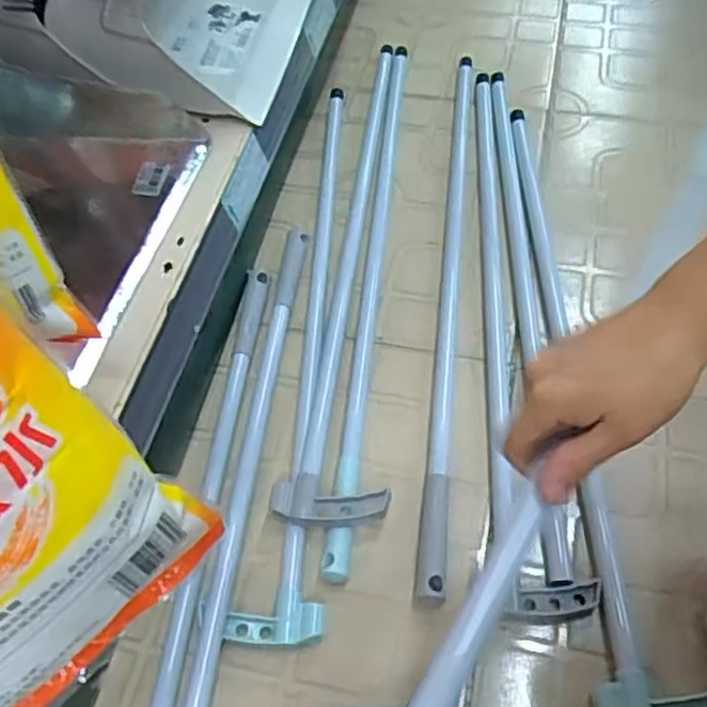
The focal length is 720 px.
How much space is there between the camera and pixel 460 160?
860 millimetres

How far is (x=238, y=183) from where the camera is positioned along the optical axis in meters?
0.668

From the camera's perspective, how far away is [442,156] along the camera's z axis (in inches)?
34.18

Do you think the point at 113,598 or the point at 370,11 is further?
the point at 370,11

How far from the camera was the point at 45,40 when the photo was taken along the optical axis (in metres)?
0.694

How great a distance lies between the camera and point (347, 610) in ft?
1.933

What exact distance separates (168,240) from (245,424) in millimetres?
189

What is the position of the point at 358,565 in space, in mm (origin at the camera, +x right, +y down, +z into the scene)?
(4, 179, 610)

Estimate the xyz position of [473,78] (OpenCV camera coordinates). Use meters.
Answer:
(0.155, -0.356, 0.934)

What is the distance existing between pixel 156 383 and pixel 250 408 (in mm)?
152

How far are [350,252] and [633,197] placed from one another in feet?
1.112

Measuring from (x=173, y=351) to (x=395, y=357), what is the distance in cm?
23.9

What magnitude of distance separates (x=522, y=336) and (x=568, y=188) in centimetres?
21.8

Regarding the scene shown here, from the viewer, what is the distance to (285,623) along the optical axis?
58.2cm

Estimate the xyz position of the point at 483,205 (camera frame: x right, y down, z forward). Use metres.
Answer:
(0.148, -0.169, 0.823)

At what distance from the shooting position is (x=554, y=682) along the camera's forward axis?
55.7 centimetres

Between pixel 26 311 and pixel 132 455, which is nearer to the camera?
pixel 132 455

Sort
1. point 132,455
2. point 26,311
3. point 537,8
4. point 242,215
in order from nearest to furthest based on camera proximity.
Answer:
point 132,455
point 26,311
point 242,215
point 537,8

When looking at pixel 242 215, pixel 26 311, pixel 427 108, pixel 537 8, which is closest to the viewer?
pixel 26 311

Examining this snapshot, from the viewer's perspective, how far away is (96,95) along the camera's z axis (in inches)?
26.43

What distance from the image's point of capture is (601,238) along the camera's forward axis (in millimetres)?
781

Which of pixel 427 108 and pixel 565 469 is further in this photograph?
pixel 427 108

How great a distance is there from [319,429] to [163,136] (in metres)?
0.323
